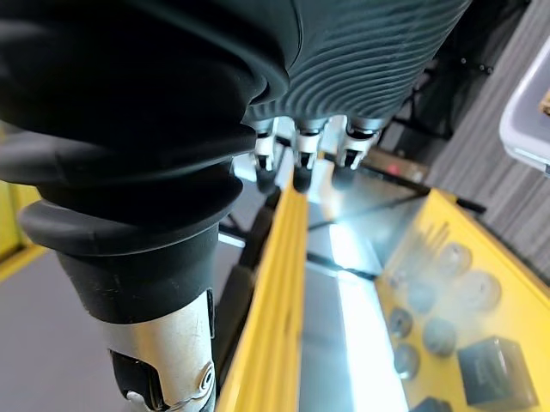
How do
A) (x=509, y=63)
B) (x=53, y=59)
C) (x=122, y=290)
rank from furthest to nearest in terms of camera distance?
(x=509, y=63)
(x=122, y=290)
(x=53, y=59)

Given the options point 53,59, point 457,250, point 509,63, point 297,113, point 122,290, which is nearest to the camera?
point 53,59

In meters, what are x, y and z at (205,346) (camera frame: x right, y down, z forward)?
(-0.020, 0.042, 0.085)

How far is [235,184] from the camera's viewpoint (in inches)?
2.70

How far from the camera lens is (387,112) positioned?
10.3 cm

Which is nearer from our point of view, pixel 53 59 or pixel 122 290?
pixel 53 59

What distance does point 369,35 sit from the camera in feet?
0.204

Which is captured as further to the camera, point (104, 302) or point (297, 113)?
point (297, 113)

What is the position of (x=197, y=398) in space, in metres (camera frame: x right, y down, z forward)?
(-0.025, 0.064, 0.092)

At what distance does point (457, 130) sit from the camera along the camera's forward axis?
1.096 m

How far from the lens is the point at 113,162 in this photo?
46 millimetres

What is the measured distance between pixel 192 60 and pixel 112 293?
0.053 m

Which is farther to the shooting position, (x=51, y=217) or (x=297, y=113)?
(x=297, y=113)

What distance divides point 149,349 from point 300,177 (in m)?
0.127

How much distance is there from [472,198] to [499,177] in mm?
107

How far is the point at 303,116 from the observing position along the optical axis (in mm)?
97

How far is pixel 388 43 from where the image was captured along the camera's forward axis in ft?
0.218

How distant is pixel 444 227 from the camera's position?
73.7 cm

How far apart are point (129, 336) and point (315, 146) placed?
13.1cm

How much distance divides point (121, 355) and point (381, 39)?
0.109 metres

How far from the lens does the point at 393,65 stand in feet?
0.248

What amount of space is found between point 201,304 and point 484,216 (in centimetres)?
106.4

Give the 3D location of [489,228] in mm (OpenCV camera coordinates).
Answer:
(699, 33, 819)
